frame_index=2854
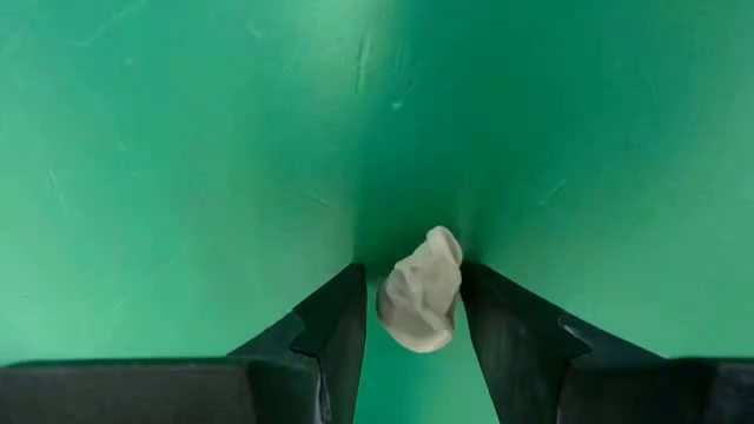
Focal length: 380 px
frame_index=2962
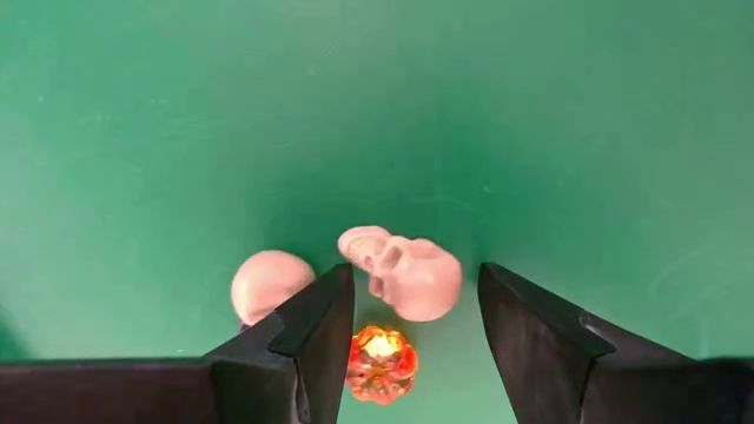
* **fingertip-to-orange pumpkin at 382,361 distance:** 2.4 cm.
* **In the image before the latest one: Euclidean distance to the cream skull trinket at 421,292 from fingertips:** 1.3 cm.
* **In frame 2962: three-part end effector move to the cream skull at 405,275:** Left by 0.4 cm, then up by 0.9 cm, then back by 1.2 cm.
